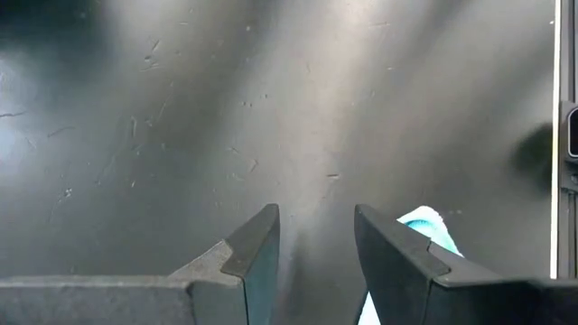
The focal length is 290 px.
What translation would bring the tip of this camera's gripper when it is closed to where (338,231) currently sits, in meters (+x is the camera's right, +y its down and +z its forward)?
(0.021, 0.025, 0.086)

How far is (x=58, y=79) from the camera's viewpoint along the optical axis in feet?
0.681

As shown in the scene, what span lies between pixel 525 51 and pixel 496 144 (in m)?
0.100

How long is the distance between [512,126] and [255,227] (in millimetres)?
242

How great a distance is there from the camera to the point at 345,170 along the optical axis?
20.7 centimetres

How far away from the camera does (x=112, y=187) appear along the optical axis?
7.49 inches

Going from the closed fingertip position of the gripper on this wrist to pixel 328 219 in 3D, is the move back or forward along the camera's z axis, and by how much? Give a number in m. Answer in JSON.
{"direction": "forward", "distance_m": 0.087}

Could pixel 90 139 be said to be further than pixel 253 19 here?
No

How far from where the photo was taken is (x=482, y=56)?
24.7cm

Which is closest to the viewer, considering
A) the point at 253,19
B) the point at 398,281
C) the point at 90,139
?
the point at 398,281

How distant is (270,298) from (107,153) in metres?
0.169

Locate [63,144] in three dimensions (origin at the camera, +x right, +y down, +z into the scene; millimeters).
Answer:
(-153, -14, 195)

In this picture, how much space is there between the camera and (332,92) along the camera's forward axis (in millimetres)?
224

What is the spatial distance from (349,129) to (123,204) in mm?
162

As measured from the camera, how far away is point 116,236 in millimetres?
182

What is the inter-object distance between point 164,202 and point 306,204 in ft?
0.306

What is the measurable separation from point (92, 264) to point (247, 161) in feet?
0.375

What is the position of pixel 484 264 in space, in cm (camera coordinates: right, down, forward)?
(13.1, 6.8, 19.7)

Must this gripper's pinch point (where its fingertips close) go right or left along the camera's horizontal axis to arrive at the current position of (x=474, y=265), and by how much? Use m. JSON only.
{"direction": "right", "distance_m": 0.029}

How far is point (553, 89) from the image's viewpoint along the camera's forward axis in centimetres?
24.3

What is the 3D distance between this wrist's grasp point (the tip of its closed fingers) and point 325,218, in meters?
0.090

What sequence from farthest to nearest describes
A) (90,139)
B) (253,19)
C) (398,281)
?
(253,19), (90,139), (398,281)

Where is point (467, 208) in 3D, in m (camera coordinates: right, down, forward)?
(0.126, 0.030, 0.208)

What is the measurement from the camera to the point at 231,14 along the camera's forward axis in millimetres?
237

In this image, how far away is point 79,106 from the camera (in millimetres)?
203

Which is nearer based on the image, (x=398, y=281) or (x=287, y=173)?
(x=398, y=281)
